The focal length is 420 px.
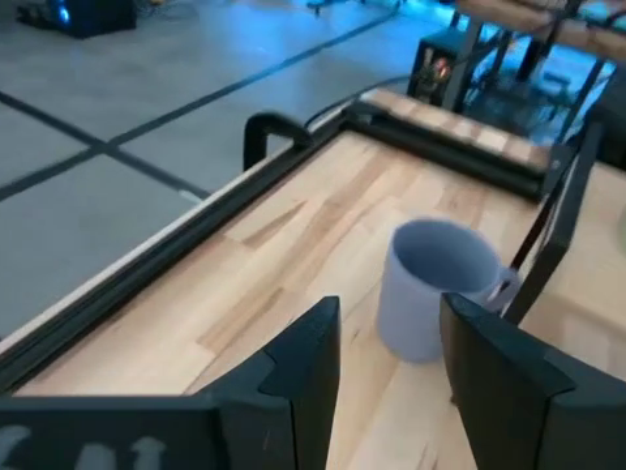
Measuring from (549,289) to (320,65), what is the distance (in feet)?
10.26

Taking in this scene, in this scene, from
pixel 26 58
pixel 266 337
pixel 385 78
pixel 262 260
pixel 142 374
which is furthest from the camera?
pixel 385 78

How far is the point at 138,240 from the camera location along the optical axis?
62.80 inches

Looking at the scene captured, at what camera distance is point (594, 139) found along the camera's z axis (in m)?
0.32

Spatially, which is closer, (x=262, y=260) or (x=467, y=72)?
(x=262, y=260)

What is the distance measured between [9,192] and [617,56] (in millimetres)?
2326

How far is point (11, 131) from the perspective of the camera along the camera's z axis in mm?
2021

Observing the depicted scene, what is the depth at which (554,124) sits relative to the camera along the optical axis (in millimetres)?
2396

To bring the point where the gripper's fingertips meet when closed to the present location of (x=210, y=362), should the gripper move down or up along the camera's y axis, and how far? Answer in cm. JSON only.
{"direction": "down", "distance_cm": 8.0}

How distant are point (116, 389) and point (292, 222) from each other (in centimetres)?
23.8

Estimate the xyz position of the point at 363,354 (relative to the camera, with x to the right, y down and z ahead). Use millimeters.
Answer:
(44, 103, 360)

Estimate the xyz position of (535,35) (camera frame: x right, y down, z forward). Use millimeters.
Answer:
(857, -768, 1557)

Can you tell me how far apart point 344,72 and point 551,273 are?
3.09 metres

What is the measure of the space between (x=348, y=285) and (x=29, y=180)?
5.928 ft

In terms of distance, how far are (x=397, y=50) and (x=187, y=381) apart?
12.446 ft

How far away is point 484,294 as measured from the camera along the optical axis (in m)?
0.29

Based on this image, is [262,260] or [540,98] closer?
[262,260]

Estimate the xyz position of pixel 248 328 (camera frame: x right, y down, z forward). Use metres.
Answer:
(-0.055, 0.080, 0.369)

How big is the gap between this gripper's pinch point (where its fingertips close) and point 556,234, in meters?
0.16

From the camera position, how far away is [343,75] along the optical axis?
3023 millimetres

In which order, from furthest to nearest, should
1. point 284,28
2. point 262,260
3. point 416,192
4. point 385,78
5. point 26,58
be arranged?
point 284,28 > point 385,78 > point 26,58 > point 416,192 > point 262,260

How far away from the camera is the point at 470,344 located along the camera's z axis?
8.1cm

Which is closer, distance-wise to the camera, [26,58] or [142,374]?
[142,374]

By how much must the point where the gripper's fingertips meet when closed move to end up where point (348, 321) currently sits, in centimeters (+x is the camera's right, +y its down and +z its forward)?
(1.3, 5.9, 27.6)

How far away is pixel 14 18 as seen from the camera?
2.97 meters

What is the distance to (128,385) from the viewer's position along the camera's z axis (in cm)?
32.0

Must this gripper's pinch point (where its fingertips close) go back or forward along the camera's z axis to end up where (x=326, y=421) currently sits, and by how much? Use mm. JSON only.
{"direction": "back", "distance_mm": 26}
